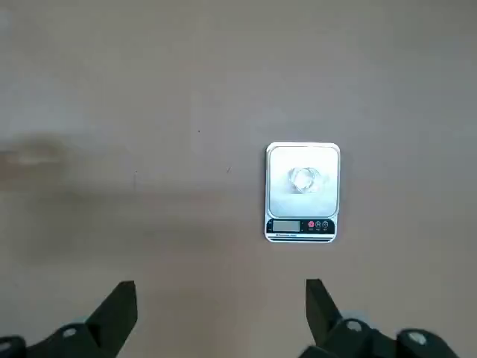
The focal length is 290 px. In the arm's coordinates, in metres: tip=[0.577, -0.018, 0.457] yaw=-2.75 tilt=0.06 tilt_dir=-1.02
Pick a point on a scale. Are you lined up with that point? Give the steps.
Scale: at (302, 224)
Going straight down, the gripper lands at: (238, 193)
Error right in the image ≈ 0.129 m
Error up in the image ≈ -0.062 m
Image right, in the arm's axes = (cos(yaw), sin(yaw)) = (cos(-2.75), sin(-2.75)) = (-0.924, -0.382)
Image up, in the arm's axes = (-sin(yaw), cos(yaw)) = (0.382, -0.924)
Move = error right * image right + error up * image up = 0.129 * (-0.924, -0.382) + (-0.062) * (0.382, -0.924) = (-0.143, 0.008) m
Goal = tip + move = (0.577, -0.018) + (-0.143, 0.008) = (0.434, -0.010) m
Length of the move = sqrt((-0.143)^2 + 0.008^2) = 0.143 m
Lined up (within 0.02 m)? 0.143 >= 0.02, so no
